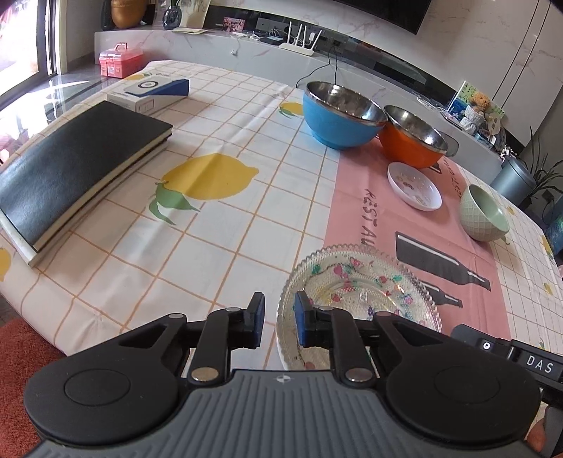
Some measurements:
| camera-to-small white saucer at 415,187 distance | 14 inches |
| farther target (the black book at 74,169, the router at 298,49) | The router |
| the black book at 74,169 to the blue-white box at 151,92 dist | 7 inches |
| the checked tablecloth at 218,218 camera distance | 9 inches |
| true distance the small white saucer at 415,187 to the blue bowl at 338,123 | 6 inches |
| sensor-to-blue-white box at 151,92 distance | 12 inches |
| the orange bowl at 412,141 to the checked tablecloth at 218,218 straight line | 11 inches |
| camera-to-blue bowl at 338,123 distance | 12 inches |
